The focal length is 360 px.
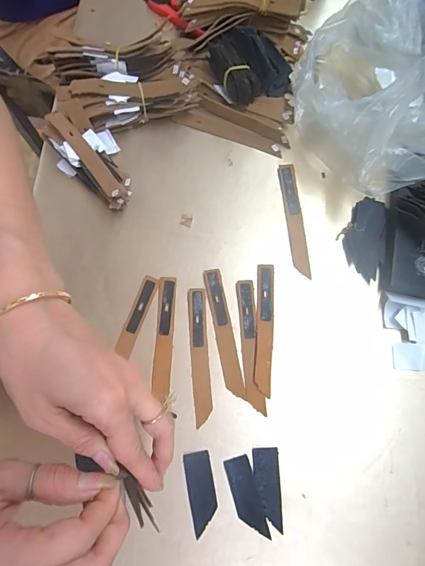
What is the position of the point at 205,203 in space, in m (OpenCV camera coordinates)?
(-0.008, -0.085, 0.381)

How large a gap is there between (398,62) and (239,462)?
38.6cm

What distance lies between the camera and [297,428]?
32.5 centimetres

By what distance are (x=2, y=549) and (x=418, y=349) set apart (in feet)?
1.122

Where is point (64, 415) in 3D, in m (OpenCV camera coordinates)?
(-0.087, 0.078, 0.211)

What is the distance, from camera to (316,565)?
0.298 m

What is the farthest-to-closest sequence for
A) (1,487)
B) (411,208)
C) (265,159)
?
(265,159)
(411,208)
(1,487)

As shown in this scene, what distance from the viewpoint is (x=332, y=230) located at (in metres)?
0.375

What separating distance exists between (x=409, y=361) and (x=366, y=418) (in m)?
0.068

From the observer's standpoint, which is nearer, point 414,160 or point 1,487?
point 1,487

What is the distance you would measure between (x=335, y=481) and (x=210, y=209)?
282 millimetres

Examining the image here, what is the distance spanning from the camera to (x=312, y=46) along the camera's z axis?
0.367m

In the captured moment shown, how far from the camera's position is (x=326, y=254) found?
367 millimetres

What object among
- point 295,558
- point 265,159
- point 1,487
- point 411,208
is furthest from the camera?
point 265,159

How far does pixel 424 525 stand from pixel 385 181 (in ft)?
1.013

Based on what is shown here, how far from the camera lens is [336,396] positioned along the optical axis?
33.5cm

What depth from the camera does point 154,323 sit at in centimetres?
34.7

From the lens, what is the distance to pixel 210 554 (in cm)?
30.0

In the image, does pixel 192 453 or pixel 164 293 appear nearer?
pixel 192 453

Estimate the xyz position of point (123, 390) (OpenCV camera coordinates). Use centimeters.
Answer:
(-5.1, 6.1, 20.4)

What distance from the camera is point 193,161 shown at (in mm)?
394

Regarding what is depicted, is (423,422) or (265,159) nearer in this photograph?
(423,422)

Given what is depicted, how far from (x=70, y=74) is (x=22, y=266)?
26.5cm
